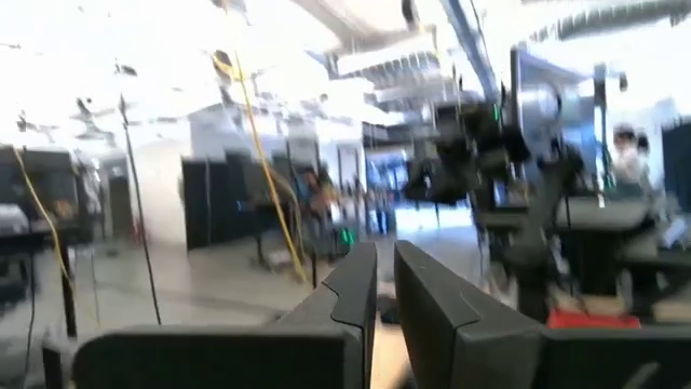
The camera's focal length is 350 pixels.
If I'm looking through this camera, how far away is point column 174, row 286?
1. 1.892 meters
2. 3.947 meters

2. 3.947 meters

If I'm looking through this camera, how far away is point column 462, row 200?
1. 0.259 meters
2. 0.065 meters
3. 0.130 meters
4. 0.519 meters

4. 0.519 meters

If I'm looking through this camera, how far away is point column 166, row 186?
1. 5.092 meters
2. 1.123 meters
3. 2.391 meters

1. 5.092 meters

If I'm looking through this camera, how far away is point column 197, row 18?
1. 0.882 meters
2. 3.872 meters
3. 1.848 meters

2. 3.872 meters

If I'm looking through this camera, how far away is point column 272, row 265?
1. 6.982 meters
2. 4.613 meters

2. 4.613 meters

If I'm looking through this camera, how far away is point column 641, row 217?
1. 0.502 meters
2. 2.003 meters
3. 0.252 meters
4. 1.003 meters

4. 1.003 meters

